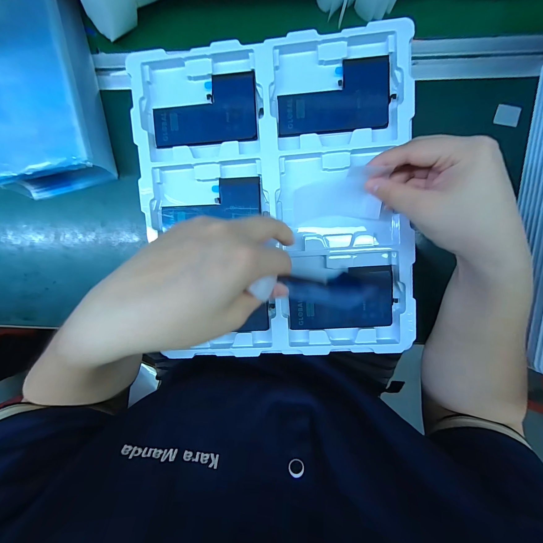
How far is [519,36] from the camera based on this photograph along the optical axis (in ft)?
0.840

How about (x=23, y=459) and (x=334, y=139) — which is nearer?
(x=23, y=459)

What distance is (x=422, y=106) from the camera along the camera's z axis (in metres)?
0.275

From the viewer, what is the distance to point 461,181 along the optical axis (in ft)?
0.563

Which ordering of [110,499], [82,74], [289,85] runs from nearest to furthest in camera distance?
[110,499] < [289,85] < [82,74]

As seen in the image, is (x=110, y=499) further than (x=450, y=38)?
No

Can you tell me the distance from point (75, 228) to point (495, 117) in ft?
1.684

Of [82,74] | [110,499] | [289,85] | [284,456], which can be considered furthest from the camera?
[82,74]

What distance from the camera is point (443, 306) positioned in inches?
9.68

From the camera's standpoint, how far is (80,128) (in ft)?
0.859

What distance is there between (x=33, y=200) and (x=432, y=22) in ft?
1.693

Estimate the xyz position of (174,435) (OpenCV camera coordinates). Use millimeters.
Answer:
(-80, 136, 201)

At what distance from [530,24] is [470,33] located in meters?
0.060

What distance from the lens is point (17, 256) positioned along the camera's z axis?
12.73 inches

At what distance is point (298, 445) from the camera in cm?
19.7

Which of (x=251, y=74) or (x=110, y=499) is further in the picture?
(x=251, y=74)

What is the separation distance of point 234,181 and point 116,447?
0.254 m

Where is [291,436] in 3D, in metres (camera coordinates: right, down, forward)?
(0.017, 0.138, 0.204)

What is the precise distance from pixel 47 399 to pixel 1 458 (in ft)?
0.161

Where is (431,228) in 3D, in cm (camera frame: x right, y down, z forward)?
(13.0, -3.5, 19.7)

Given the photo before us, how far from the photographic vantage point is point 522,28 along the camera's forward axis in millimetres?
258

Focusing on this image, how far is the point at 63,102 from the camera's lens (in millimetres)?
256

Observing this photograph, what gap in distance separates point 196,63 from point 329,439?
1.225 feet
